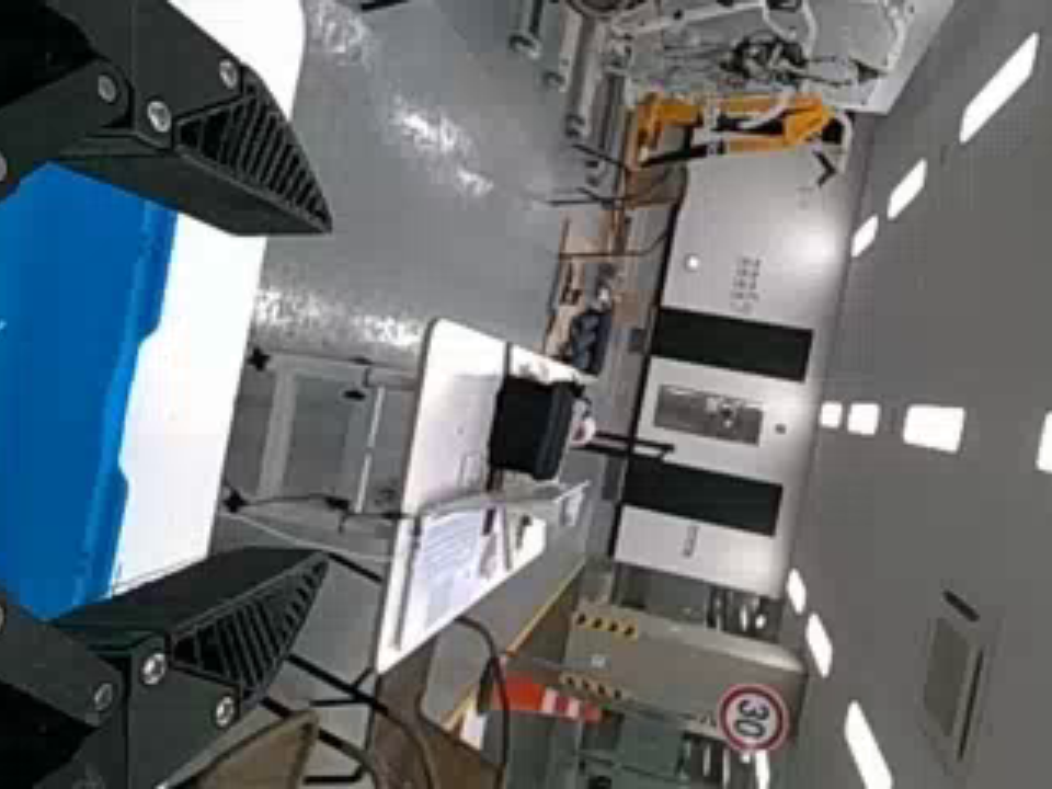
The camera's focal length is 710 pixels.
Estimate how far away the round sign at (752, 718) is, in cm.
484.7
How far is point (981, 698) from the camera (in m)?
3.496
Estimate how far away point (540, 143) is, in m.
3.951
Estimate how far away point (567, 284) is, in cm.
484.0
